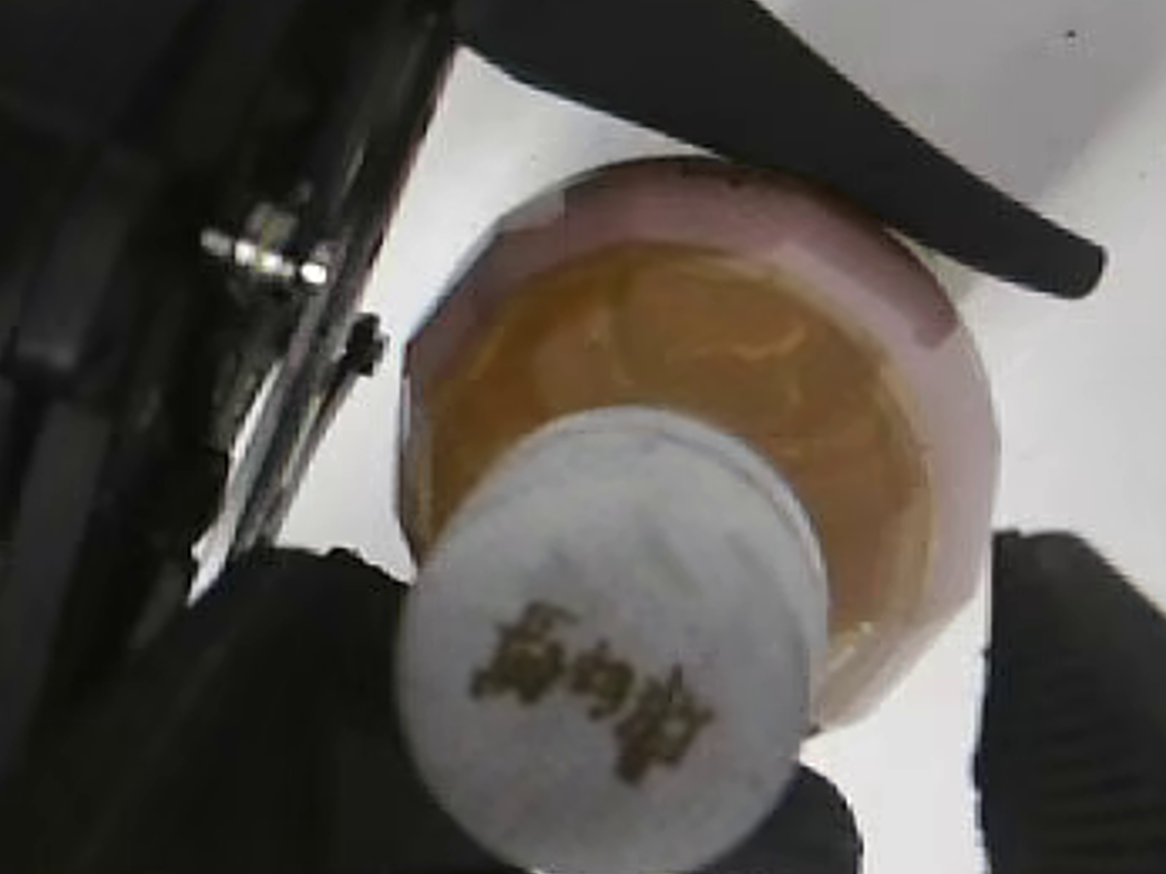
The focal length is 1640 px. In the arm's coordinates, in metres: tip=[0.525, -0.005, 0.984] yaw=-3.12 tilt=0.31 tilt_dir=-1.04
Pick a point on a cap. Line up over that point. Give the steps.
Cap: pixel (613, 643)
Where the gripper would land: (657, 664)
Offset right in the image ≈ 0.000 m
Offset up in the image ≈ 0.008 m
Image right, in the arm's axes = (cos(yaw), sin(yaw)) = (cos(-3.12), sin(-3.12)) = (-1.000, -0.022)
Image up, in the arm's axes = (-sin(yaw), cos(yaw)) = (0.022, -1.000)
Move = offset right · image right + offset up · image up = 0.000 · (-1.000, -0.022) + 0.008 · (0.022, -1.000) = (0.000, -0.008) m
Goal = tip + move = (0.525, -0.005) + (0.000, -0.008) = (0.525, -0.013) m
Distance to move = √(0.000² + (-0.008)²) = 0.008 m
Lined up already (within 0.02 m)? 0.008 < 0.02, so yes
